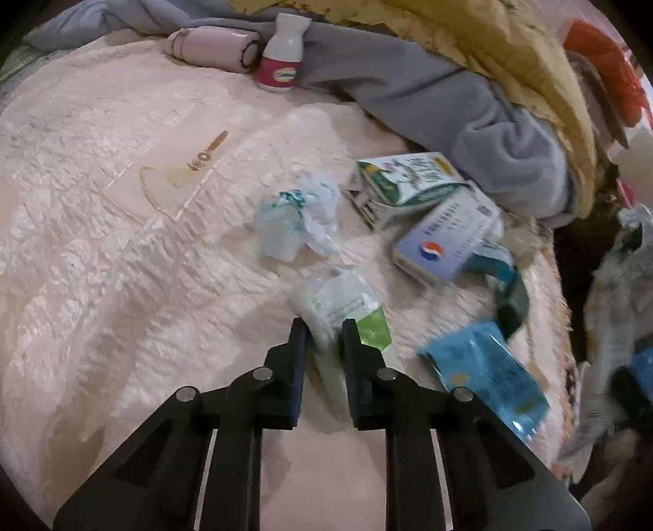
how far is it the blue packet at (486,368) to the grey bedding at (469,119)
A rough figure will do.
237 mm
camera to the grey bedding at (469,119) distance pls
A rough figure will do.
198 mm
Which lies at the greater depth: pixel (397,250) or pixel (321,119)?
pixel (321,119)
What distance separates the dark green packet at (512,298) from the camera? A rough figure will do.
169 mm
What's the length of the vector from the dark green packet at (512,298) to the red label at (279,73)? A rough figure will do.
342 mm
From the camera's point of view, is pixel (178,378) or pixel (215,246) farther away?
pixel (215,246)
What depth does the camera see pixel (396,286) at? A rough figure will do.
173 mm
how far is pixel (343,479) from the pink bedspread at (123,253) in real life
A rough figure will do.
159 mm
